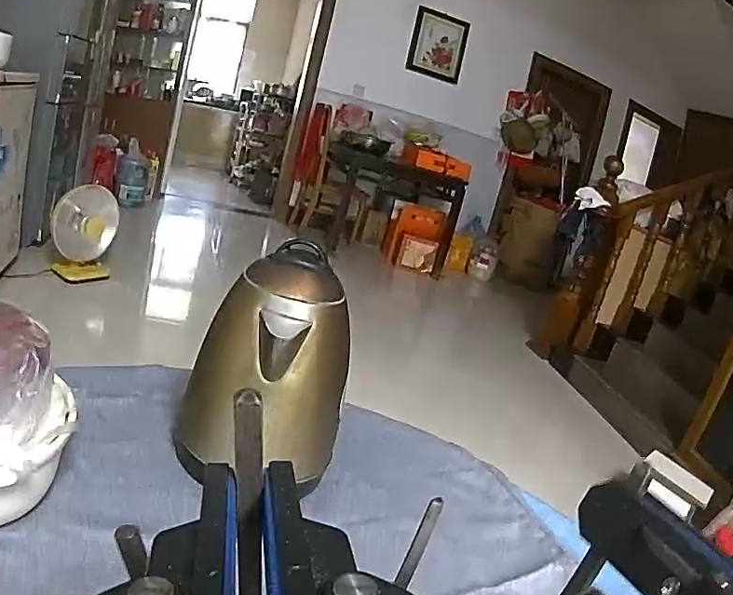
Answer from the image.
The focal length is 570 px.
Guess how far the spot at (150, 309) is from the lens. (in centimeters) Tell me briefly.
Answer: It's roughly 233cm from the lens.
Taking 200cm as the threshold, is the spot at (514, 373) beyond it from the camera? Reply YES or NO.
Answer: YES.
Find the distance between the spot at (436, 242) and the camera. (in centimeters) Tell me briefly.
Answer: It's 447cm away.
